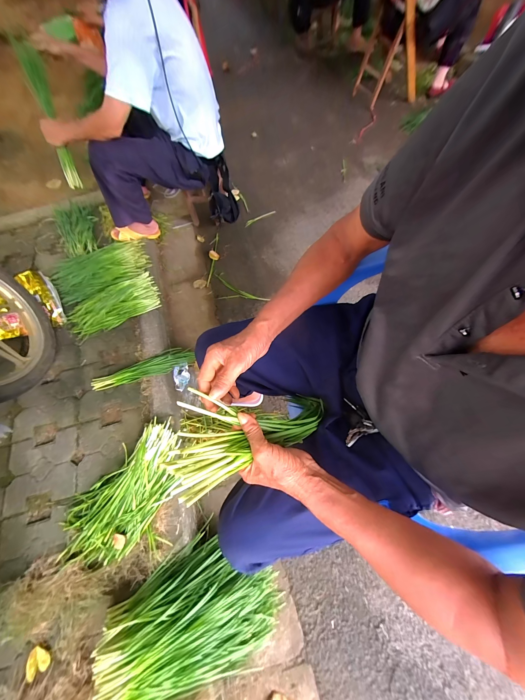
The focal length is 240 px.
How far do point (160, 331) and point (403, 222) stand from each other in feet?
3.179

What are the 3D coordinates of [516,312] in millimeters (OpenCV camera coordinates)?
(182, -27, 169)

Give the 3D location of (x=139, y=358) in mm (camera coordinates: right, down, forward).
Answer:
(-502, 33, 969)

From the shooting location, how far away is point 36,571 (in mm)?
712

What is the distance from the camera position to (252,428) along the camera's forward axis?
0.338 metres

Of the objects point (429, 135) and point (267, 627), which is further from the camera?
point (267, 627)

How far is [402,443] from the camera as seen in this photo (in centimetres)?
34.3

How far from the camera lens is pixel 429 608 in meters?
0.234

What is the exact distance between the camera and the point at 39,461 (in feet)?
2.748

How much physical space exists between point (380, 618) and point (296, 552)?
611 millimetres

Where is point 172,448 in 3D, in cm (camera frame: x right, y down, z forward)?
(-31.2, 34.2, 82.2)

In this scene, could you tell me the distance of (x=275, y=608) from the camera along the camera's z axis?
713 mm

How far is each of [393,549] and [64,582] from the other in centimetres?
96.5

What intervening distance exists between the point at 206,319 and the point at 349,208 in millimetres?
1014

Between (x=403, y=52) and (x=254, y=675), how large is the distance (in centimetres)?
298.1

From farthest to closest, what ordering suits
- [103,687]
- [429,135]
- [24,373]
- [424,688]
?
[24,373] → [424,688] → [103,687] → [429,135]

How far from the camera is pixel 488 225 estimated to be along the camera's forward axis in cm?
18.6

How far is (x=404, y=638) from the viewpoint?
0.662m

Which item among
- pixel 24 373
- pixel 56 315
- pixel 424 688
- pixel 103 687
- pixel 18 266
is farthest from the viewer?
pixel 18 266

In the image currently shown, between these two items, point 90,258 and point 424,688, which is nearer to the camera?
point 424,688

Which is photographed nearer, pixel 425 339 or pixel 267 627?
pixel 425 339

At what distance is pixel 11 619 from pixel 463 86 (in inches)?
52.81

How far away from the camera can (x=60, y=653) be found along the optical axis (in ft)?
2.096
